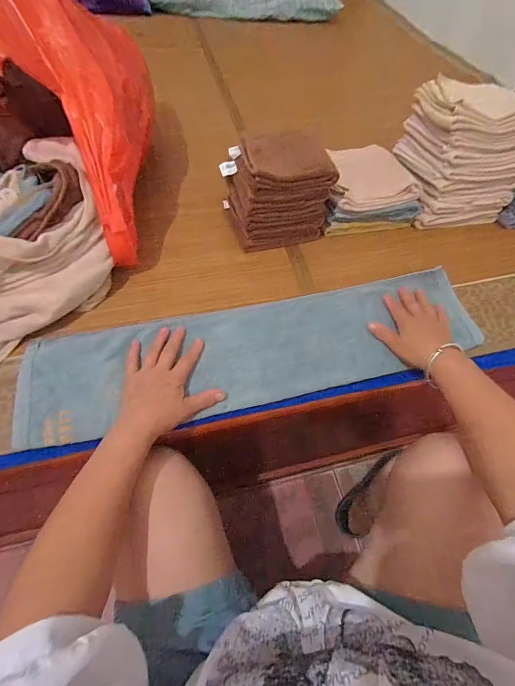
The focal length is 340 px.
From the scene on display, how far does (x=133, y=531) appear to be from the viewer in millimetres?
370

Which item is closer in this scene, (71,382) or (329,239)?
(71,382)

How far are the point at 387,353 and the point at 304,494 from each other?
0.48m

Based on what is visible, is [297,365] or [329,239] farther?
[329,239]

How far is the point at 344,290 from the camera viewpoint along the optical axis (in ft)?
1.89

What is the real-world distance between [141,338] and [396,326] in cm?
38.0

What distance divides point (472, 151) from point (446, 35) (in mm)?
1481

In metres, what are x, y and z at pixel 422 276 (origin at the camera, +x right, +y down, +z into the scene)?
(0.272, -0.109, 0.566)

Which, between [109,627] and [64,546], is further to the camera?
[64,546]

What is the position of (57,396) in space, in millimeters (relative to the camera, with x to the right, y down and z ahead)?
(-262, 71, 450)

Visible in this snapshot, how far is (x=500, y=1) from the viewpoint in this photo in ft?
4.41

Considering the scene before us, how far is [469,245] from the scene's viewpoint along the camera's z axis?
652mm

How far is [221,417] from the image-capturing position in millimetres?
461

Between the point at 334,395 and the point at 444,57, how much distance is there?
4.661ft

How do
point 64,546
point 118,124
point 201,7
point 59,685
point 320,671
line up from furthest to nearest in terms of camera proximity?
1. point 201,7
2. point 118,124
3. point 64,546
4. point 320,671
5. point 59,685

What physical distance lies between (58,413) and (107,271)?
8.65 inches

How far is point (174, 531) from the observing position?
1.357 feet

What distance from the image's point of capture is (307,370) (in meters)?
0.49

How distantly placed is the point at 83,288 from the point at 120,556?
35.9 centimetres

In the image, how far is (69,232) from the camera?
47.6 centimetres

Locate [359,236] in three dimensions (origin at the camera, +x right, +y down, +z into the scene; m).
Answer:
(0.191, -0.199, 0.648)

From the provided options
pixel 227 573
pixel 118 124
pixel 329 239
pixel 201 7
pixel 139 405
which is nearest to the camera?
pixel 139 405

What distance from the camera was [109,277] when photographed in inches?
21.06
